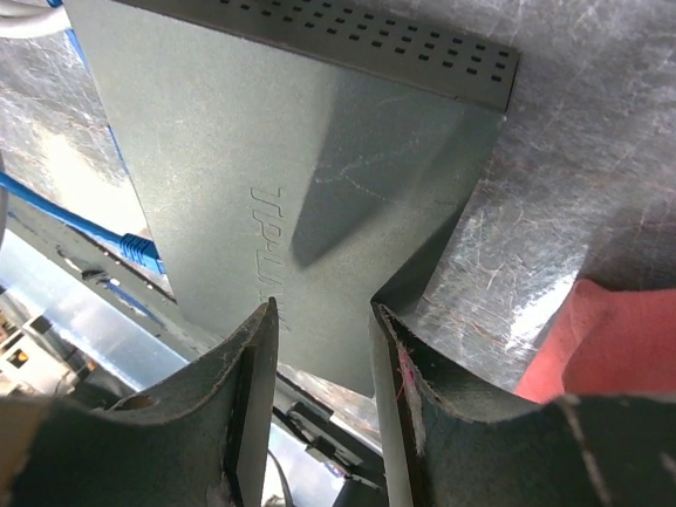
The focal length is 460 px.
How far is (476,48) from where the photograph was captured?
98 millimetres

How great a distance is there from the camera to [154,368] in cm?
56.2

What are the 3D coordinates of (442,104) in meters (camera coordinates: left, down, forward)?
(-0.021, -0.030, 0.092)

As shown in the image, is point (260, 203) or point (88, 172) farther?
point (88, 172)

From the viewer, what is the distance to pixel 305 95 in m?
0.10

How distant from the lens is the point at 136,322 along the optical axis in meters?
0.44

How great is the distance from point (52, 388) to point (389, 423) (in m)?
1.09

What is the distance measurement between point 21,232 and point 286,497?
1.803 ft

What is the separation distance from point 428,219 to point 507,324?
7.0 centimetres

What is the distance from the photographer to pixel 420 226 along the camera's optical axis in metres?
0.12

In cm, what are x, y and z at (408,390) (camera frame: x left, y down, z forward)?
(-1.3, 2.6, 8.7)

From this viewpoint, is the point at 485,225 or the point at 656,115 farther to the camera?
the point at 485,225

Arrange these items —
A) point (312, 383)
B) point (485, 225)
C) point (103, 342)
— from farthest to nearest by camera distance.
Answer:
point (103, 342) > point (312, 383) > point (485, 225)

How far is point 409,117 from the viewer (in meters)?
0.10

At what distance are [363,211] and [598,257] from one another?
66 mm

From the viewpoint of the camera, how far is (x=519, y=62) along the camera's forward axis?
100 mm

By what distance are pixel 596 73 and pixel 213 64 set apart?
0.08 metres

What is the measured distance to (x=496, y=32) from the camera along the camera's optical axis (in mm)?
98

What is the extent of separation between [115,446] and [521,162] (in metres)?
0.11

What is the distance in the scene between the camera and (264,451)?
0.11 meters

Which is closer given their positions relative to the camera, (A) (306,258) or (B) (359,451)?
(A) (306,258)

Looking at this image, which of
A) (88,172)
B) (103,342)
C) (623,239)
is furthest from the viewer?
(103,342)

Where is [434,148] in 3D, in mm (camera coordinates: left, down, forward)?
(-21, -23, 100)
